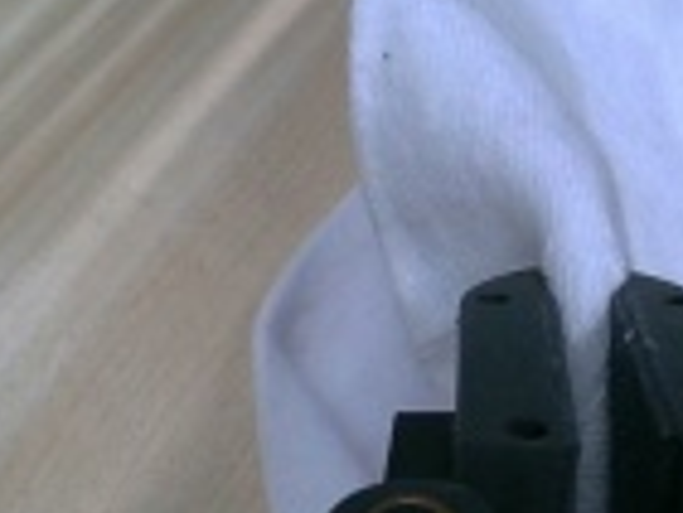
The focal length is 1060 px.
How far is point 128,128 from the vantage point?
0.585 ft

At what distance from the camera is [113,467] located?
0.500ft

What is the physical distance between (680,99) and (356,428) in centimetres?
8.1

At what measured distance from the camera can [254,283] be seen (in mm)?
169

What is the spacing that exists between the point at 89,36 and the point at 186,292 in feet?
0.161

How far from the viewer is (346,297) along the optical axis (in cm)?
16.9

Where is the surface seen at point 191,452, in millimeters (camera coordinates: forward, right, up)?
(155, -21, -29)

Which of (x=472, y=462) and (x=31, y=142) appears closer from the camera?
(x=472, y=462)

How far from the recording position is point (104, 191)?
17.3cm

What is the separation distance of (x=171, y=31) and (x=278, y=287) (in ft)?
0.166

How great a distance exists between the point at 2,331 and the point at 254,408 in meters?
0.037

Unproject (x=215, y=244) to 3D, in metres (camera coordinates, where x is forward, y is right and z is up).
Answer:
(0.171, -0.019, 0.001)

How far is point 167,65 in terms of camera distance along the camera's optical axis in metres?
0.185

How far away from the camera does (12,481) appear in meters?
0.150

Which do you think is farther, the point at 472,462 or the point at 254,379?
the point at 254,379

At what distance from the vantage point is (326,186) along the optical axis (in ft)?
0.586

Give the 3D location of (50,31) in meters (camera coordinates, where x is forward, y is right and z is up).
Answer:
(0.185, -0.046, 0.036)

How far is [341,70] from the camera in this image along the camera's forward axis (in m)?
0.190

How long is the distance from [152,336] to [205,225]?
0.021m
